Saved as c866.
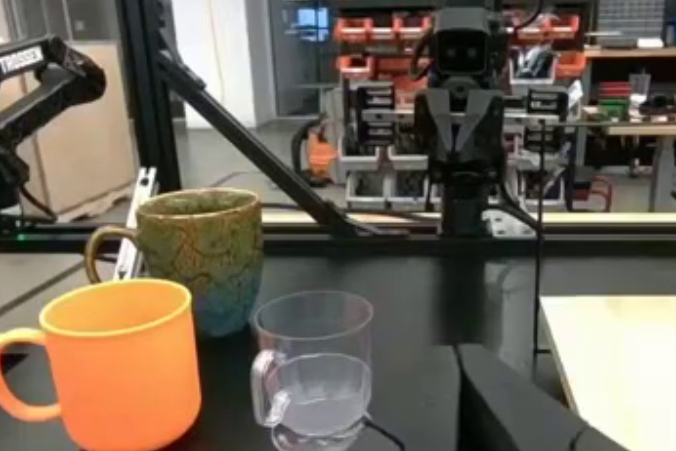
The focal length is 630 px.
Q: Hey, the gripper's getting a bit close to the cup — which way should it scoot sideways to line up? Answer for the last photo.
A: left
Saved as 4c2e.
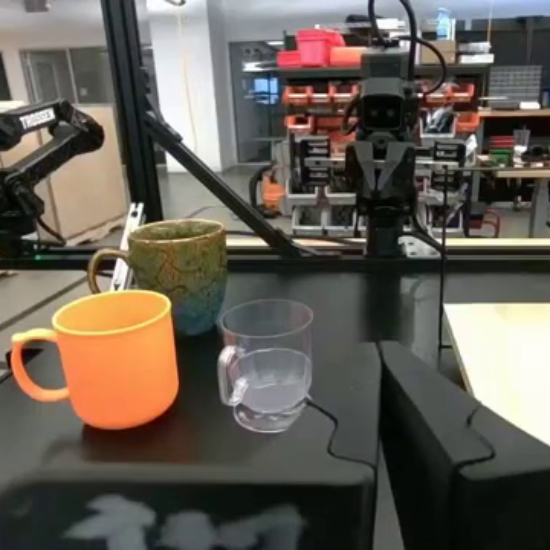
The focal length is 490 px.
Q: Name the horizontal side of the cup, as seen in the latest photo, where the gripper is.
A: right
